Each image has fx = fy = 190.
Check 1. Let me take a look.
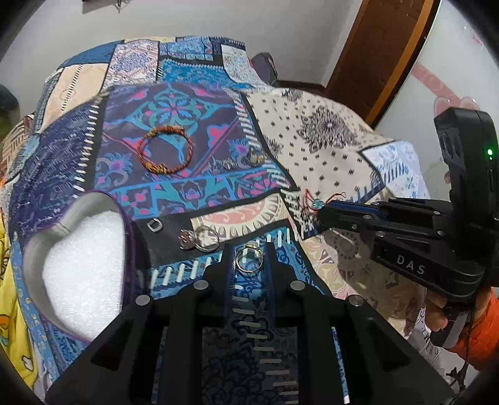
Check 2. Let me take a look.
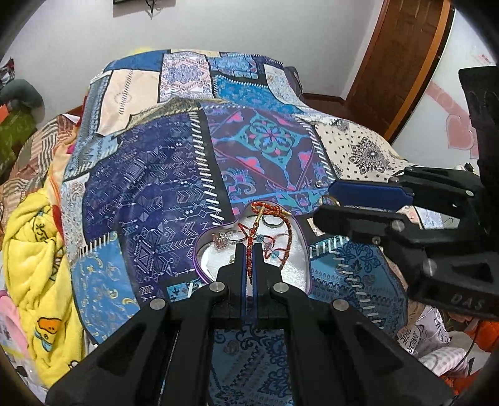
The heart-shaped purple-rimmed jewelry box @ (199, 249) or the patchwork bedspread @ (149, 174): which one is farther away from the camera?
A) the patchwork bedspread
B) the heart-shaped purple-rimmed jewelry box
A
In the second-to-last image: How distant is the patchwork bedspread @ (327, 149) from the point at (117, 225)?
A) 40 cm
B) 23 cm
B
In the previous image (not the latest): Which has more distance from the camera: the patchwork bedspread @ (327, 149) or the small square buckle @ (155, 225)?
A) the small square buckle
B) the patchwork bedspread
B
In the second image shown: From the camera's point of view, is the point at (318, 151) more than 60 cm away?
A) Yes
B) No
B
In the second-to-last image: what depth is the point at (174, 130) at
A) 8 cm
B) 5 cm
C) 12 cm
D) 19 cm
D
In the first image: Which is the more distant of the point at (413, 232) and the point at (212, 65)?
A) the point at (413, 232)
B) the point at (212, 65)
B
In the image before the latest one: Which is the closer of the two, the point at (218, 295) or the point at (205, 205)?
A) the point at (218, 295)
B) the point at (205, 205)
A
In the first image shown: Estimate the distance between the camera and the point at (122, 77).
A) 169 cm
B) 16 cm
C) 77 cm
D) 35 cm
D
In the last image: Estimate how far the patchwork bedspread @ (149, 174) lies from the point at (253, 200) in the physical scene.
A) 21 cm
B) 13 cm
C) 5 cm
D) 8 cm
B
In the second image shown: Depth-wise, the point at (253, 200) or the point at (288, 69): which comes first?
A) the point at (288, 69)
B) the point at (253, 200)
B
